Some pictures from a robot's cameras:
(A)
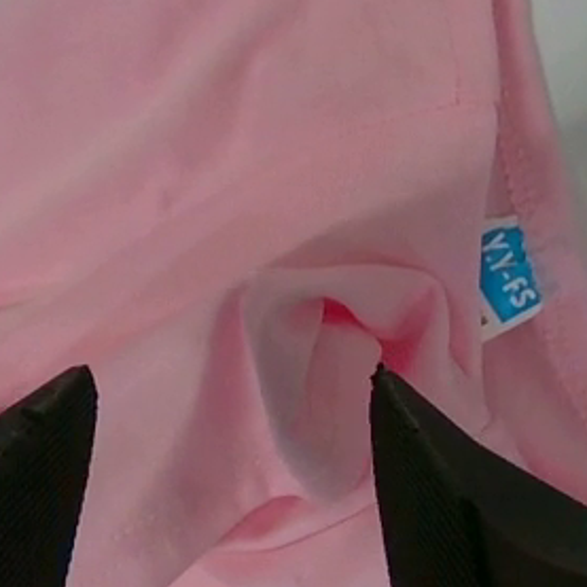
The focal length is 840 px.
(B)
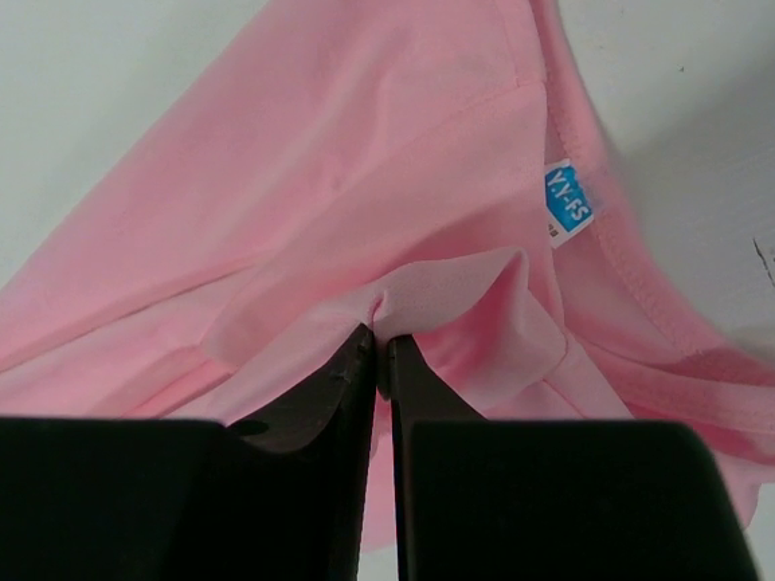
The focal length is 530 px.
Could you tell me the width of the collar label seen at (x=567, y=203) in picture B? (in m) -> 0.014
